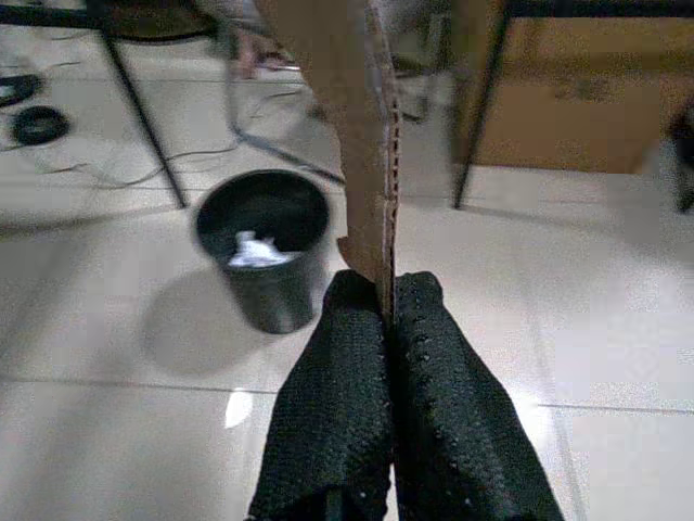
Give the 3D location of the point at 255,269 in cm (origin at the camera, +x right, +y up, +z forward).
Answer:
(-14.8, -2.1, 71.6)

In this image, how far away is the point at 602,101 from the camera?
0.996 meters

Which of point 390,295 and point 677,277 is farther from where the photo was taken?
point 677,277

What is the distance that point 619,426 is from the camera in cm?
78.3

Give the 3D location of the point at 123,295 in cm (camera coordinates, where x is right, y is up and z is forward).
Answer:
(-48.2, -8.4, 95.0)

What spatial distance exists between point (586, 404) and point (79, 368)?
966 mm

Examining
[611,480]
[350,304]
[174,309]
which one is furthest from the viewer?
[174,309]

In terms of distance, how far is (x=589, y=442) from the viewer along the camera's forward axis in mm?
768

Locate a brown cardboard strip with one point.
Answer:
[363,121]

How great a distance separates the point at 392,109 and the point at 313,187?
0.762 meters

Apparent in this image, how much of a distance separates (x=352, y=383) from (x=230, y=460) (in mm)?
801

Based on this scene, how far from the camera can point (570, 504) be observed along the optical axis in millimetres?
712

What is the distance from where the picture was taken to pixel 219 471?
0.750 metres

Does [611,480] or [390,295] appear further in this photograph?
[611,480]

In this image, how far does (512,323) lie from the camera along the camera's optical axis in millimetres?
902

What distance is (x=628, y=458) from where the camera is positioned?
752 mm

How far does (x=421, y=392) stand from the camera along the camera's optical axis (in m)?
0.061

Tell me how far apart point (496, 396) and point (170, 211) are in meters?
1.144
